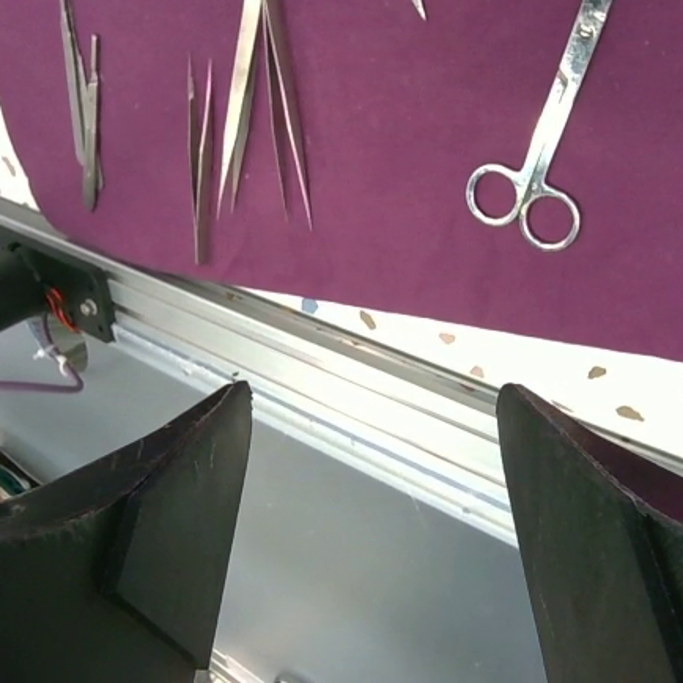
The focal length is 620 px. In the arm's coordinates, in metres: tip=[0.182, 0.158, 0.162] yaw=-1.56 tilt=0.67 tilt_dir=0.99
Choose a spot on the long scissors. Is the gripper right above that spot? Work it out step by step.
Long scissors: at (570, 85)
Going straight down, the gripper lands at: (571, 208)
Offset right in the image ≈ -0.007 m
Offset up in the image ≈ 0.049 m
Image right, in the arm's axes = (cos(yaw), sin(yaw)) = (cos(-1.56), sin(-1.56)) = (0.011, -1.000)
Image up, in the arm's axes = (-sin(yaw), cos(yaw)) = (1.000, 0.011)
Move = offset right × image right + offset up × image up = -0.007 × (0.011, -1.000) + 0.049 × (1.000, 0.011) = (0.049, 0.008) m
New position = tip + move = (0.182, 0.158) + (0.049, 0.008) = (0.231, 0.166) m
Length of the move = √(0.049² + 0.008²) = 0.050 m
Lined up (within 0.02 m)? 0.050 ≥ 0.02, so no
